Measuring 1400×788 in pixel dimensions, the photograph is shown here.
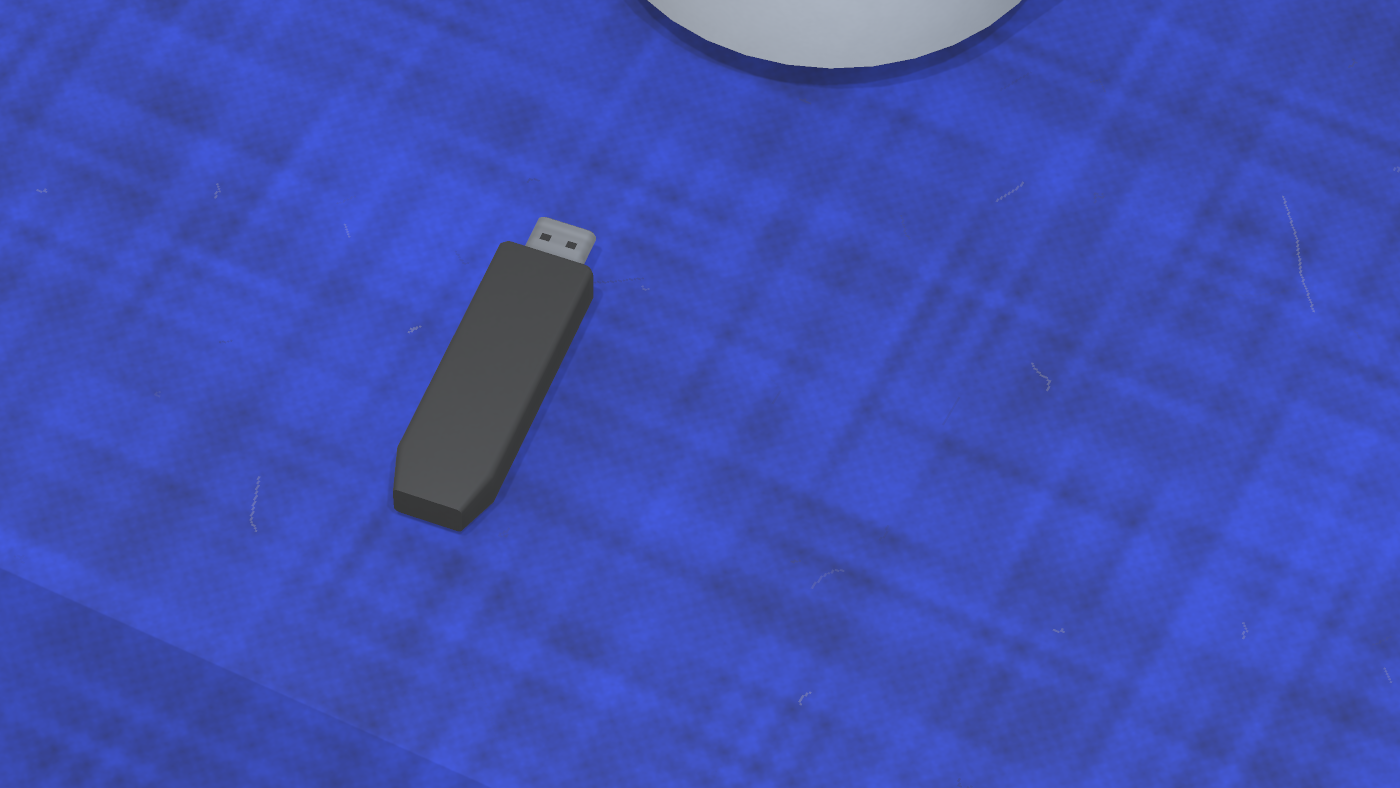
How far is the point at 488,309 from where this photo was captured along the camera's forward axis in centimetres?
66.1

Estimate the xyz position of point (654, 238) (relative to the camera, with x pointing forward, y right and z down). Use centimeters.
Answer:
(67.7, -0.6, -2.1)

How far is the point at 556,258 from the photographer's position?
0.666 m

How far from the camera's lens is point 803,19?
0.678m

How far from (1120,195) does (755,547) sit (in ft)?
0.248

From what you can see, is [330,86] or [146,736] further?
[330,86]

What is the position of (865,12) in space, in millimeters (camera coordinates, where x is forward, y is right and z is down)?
(677, 22, -51)

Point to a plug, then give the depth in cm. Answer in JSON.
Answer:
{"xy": [494, 376], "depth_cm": 65.5}

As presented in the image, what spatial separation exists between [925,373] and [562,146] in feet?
0.200

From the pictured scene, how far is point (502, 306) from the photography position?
2.170 ft

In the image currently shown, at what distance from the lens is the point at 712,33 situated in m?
0.687

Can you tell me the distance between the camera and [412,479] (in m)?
0.647

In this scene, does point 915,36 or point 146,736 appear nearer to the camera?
point 146,736

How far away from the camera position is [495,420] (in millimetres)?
651

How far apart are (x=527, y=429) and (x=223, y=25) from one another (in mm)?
81

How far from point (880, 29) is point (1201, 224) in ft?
0.165

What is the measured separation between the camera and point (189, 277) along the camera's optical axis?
67.3 cm
